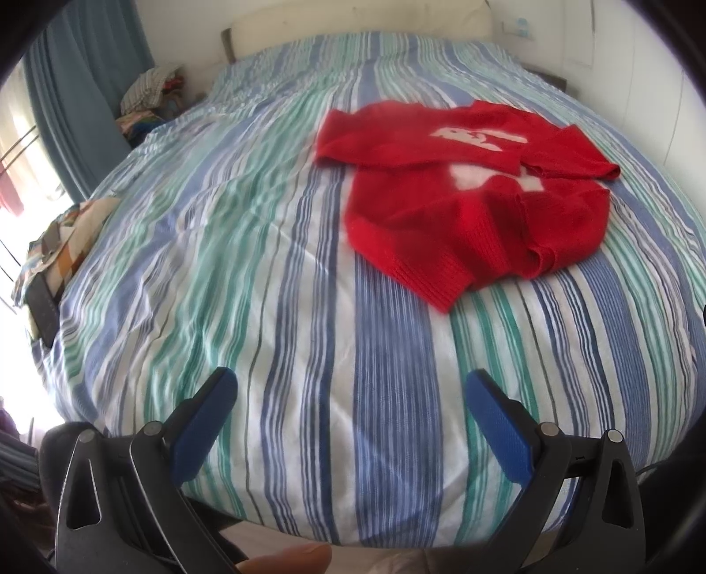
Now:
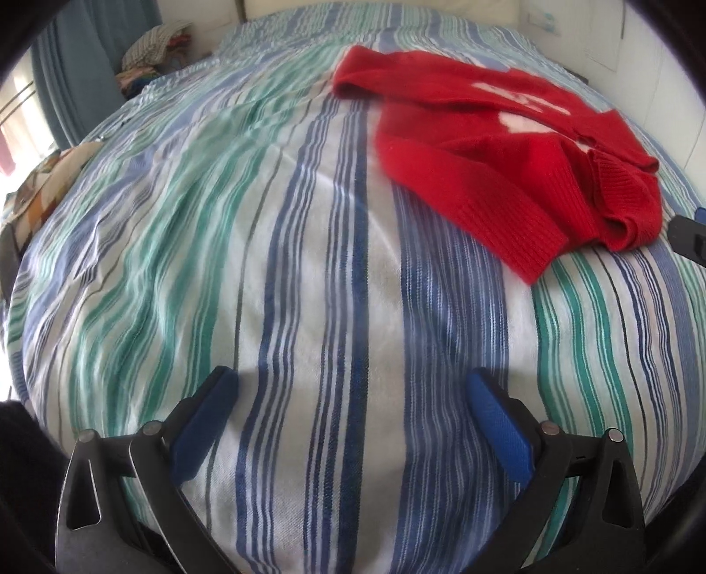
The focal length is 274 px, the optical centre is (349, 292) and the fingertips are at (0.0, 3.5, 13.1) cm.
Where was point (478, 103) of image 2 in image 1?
[431, 162]
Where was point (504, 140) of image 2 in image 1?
[437, 206]
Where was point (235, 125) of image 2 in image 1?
[241, 199]
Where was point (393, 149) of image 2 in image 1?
[354, 230]
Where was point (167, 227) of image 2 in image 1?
[206, 292]
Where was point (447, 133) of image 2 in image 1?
[400, 200]
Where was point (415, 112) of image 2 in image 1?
[379, 179]
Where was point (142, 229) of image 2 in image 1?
[185, 291]
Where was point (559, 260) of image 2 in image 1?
[478, 293]
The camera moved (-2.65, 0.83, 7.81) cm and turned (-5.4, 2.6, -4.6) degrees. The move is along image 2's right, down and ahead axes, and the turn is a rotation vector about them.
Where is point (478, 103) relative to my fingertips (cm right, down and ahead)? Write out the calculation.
Same point in image 1: (431, 162)
Lens distortion: too large to triangulate
Depth by eye: about 19.4 cm
Right of the camera: about 12.3 cm
Down from the camera: about -18.0 cm
From the fingertips = (right, down, depth) - fingertips = (12.3, -18.0, 19.4) - (0.0, 3.5, 13.1) = (12.3, -21.5, 6.3) cm
Would the fingertips close on that exact spot? no
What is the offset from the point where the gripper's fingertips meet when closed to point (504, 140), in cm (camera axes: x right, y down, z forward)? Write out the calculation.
Same point in image 1: (437, 206)
Lens distortion: too large to triangulate
Depth by eye: about 13.7 cm
Right of the camera: about 10.1 cm
Down from the camera: about -9.8 cm
From the fingertips = (right, down, depth) - fingertips = (10.1, -9.8, 13.7) - (0.0, 3.5, 13.1) = (10.1, -13.3, 0.6) cm
Would the fingertips close on that exact spot? no
